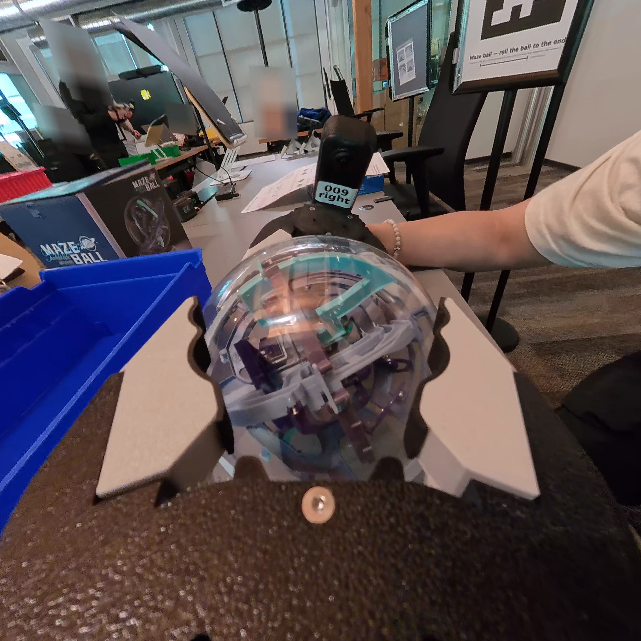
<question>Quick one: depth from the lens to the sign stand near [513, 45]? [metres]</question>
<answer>0.551 metres</answer>
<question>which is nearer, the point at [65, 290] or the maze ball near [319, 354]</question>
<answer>The maze ball near [319, 354]</answer>
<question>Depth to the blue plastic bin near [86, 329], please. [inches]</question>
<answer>14.3 inches</answer>
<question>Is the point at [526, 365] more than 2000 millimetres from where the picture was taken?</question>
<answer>No</answer>
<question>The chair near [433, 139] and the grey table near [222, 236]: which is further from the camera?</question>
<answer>The chair</answer>
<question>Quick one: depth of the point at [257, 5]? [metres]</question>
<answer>3.066 metres</answer>
